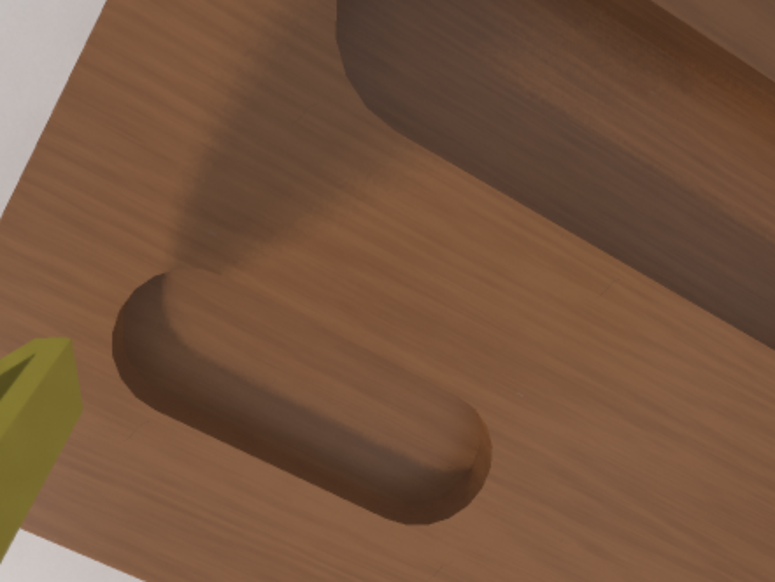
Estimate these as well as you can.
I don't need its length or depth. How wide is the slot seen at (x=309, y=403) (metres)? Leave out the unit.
0.026

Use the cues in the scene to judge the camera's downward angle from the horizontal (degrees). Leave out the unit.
77

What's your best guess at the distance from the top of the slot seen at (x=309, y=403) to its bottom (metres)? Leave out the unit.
0.010

